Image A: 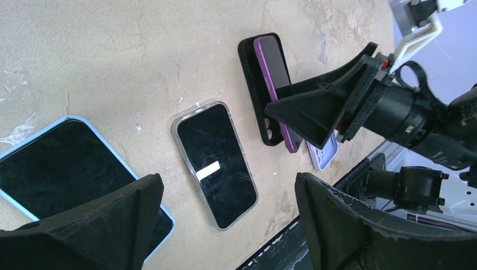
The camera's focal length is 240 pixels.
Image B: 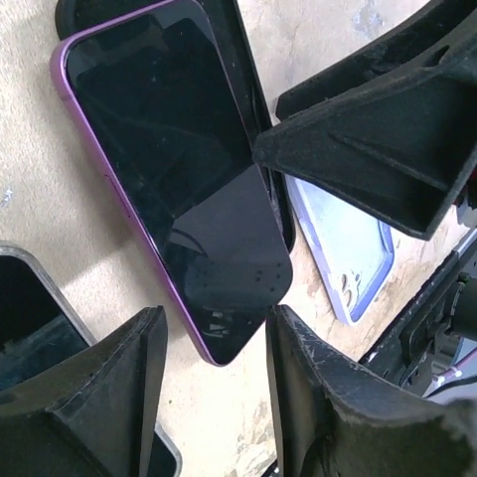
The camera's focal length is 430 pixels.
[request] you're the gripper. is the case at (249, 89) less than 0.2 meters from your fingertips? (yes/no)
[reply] yes
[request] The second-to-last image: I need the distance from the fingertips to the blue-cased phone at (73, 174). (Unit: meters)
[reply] 0.138 meters
